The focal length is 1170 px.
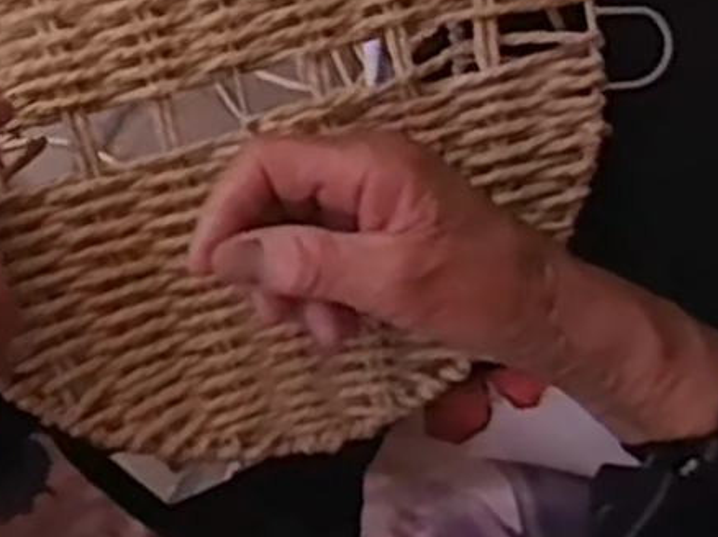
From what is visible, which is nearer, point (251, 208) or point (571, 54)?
point (251, 208)

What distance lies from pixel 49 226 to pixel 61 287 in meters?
0.02

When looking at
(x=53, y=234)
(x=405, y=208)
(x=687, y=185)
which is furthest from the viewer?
(x=687, y=185)

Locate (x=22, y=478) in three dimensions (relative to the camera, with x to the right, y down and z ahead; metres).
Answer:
(-0.121, 0.076, 0.417)

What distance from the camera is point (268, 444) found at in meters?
0.45

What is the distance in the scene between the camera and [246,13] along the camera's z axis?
0.43 meters

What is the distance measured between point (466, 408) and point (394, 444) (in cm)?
3.7

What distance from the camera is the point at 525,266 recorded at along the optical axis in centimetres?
38.5

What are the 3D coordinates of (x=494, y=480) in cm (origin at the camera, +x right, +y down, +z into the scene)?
(4.8, 7.6, 44.2)

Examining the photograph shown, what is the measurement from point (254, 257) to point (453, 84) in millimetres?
120

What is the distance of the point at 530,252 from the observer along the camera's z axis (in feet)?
1.26

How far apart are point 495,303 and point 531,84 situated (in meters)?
0.12

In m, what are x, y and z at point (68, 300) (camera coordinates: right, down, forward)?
(-0.107, 0.012, 0.426)

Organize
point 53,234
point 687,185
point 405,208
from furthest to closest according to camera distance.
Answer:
1. point 687,185
2. point 53,234
3. point 405,208

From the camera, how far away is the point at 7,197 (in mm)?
419

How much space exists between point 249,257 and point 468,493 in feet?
0.41

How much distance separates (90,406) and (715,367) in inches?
8.60

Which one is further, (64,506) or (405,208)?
(64,506)

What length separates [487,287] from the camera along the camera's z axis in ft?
1.23

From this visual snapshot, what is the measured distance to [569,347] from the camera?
39.1cm

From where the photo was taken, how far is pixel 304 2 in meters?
0.43

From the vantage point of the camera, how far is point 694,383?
15.53 inches

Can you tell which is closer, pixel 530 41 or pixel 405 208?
pixel 405 208
